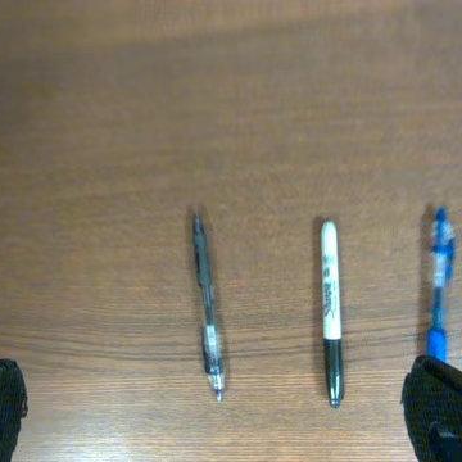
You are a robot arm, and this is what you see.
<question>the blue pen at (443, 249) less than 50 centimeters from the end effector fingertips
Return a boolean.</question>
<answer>true</answer>
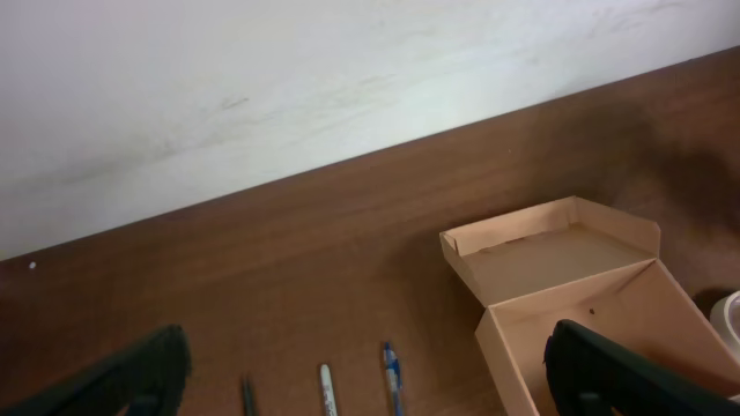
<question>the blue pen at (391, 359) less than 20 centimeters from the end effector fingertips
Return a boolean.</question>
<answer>false</answer>
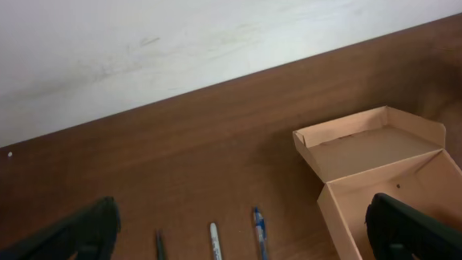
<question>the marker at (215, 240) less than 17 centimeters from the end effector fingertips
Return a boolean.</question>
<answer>false</answer>
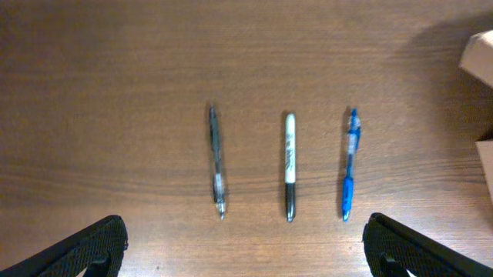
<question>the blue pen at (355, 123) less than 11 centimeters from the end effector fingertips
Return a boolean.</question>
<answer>false</answer>
